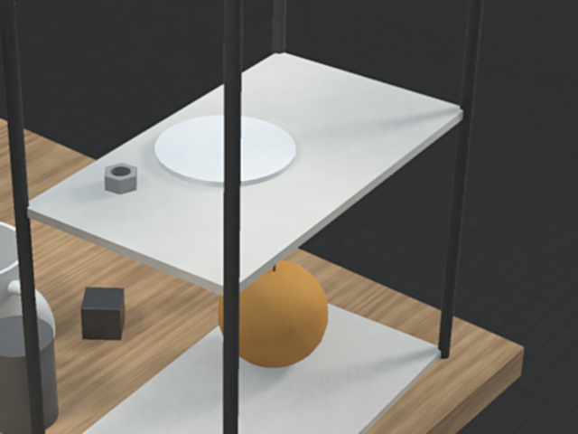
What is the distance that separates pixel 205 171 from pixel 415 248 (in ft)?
6.403

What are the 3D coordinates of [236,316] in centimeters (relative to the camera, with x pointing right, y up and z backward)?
(-2.9, -5.5, -84.4)

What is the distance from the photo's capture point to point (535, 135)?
10.758 ft

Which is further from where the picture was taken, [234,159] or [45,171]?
[45,171]

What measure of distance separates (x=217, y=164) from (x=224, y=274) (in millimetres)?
137

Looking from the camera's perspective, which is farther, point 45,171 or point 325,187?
point 45,171

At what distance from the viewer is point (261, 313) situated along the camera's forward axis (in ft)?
3.504

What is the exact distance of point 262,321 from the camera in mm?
1068

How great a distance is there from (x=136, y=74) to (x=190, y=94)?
159 millimetres

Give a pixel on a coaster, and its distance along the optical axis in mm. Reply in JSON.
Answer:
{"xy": [202, 151], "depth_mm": 966}

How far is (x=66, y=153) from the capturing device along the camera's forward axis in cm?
139.8

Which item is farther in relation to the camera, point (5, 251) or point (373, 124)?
point (5, 251)

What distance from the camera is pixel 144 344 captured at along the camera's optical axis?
1.144 m

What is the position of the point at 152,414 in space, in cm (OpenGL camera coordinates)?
(-9.5, -13.7, -106.2)

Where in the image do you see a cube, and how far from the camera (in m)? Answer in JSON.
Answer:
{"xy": [103, 313], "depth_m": 1.134}

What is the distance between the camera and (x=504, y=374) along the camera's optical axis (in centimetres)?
114.3

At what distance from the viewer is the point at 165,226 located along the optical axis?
35.20 inches

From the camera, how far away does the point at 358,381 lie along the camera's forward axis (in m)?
1.101

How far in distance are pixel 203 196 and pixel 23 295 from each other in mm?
127
